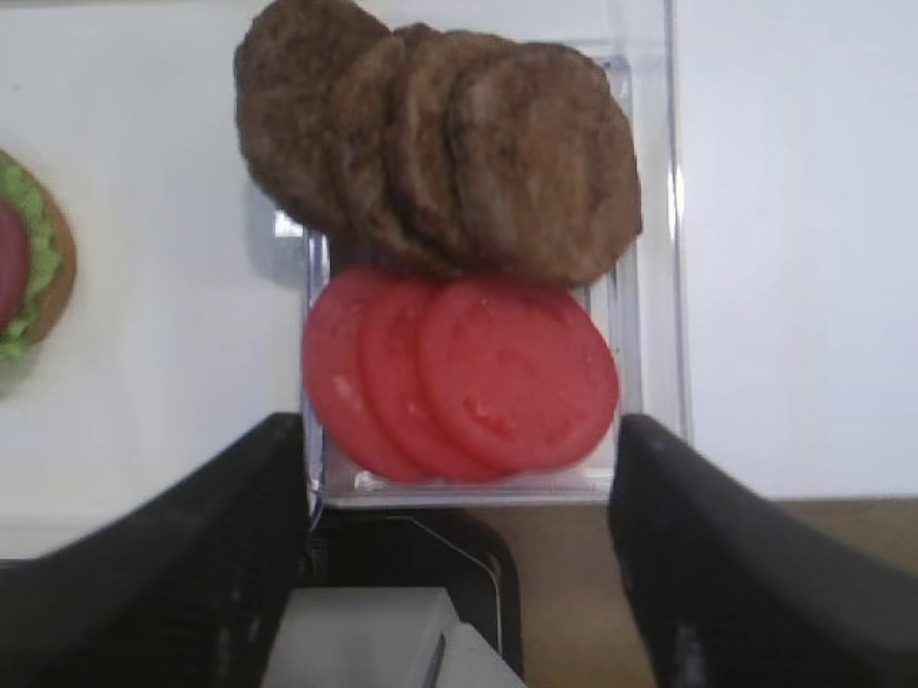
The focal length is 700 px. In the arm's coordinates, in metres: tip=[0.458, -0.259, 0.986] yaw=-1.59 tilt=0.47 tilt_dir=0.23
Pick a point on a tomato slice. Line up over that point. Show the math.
Tomato slice: pixel (514, 361)
Going straight down, the gripper lands at: (501, 422)
Gap right in the image: about 0.004 m
Gap up in the image: about 0.021 m
Image right, in the arm's axes = (cos(yaw), sin(yaw)) = (cos(-1.59), sin(-1.59)) = (-0.019, -1.000)
Image up, in the arm's axes = (-sin(yaw), cos(yaw)) = (1.000, -0.019)
Move = gap right * image right + gap up * image up = 0.004 * (-0.019, -1.000) + 0.021 * (1.000, -0.019) = (0.021, -0.004) m
Target = tip + move = (0.458, -0.259) + (0.021, -0.004) = (0.479, -0.263) m
Length of the move = sqrt(0.021^2 + (-0.004)^2) = 0.021 m
Lined up before moving (within 0.02 m)? 0.021 >= 0.02, so no
